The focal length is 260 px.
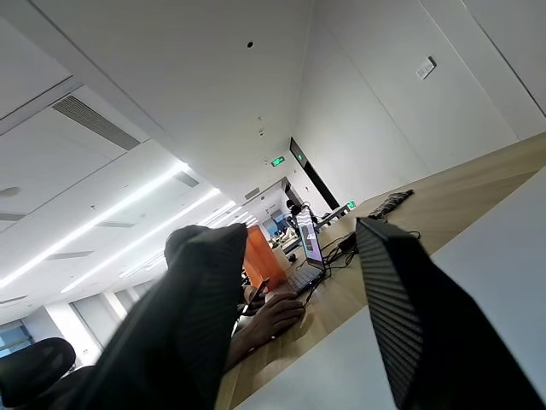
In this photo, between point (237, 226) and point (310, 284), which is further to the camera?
point (310, 284)

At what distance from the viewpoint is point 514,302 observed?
267 mm

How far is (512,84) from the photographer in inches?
44.17

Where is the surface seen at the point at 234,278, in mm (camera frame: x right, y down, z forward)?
(-17, 20, 85)

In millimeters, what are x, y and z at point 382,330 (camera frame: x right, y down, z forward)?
(29, 33, 76)

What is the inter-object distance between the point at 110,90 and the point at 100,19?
1.369 ft

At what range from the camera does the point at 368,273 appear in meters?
0.082

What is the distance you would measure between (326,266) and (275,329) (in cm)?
32.2

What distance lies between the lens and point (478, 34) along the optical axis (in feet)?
3.702

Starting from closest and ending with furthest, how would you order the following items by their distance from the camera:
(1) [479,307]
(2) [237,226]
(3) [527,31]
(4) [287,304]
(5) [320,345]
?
(1) [479,307], (2) [237,226], (5) [320,345], (4) [287,304], (3) [527,31]

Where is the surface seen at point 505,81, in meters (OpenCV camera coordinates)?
(0.986, -0.611, 1.139)

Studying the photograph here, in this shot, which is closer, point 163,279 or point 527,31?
point 163,279

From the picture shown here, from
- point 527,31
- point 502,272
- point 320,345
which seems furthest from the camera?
point 527,31

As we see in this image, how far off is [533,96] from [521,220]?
1.125m

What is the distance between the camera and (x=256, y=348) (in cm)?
61.1

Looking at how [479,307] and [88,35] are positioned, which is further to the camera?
[88,35]

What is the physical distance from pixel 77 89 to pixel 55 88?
11.7cm

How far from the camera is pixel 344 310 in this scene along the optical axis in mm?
518

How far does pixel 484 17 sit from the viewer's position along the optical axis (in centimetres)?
107.2

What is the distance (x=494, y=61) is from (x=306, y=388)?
1.508 m

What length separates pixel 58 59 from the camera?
4.264ft

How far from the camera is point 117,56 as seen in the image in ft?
4.736

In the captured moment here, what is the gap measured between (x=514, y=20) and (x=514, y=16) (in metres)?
0.012
